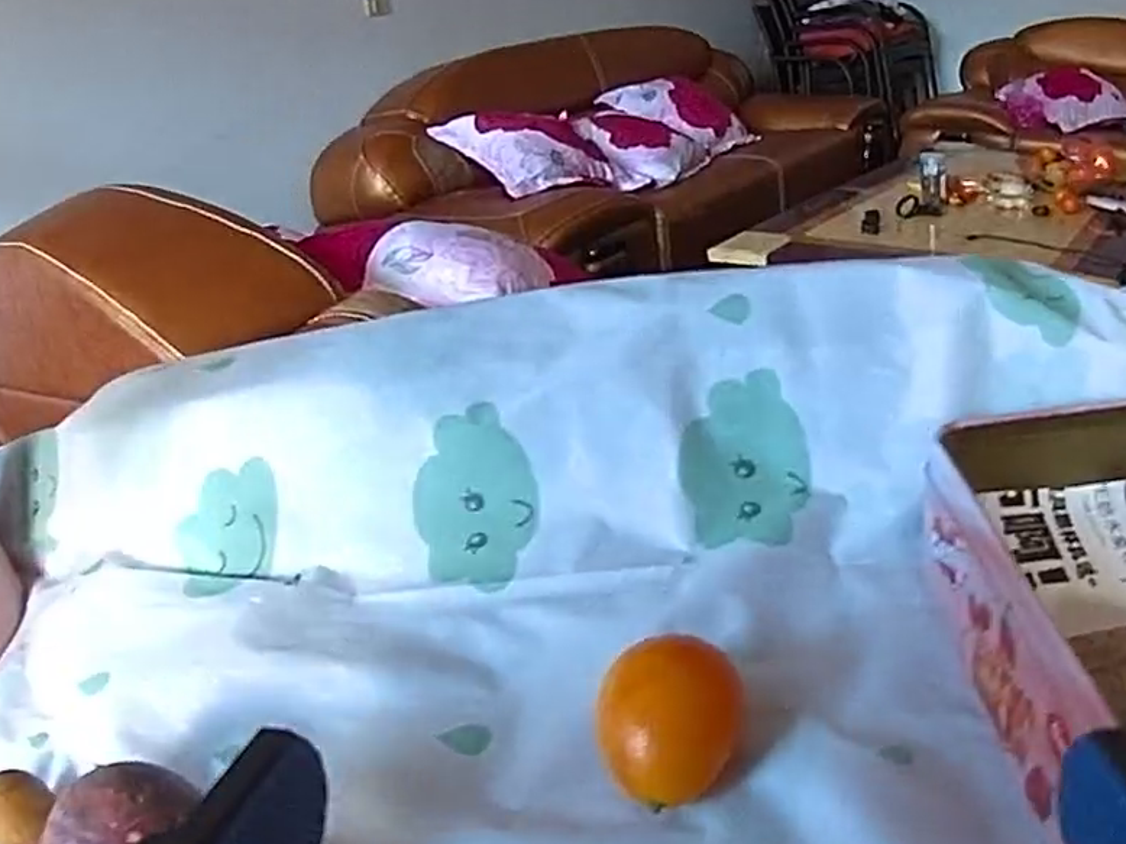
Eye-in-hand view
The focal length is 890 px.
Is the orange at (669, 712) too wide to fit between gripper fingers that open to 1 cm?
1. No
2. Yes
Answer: 2.
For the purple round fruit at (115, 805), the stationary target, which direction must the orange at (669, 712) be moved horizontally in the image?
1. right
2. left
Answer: 2.
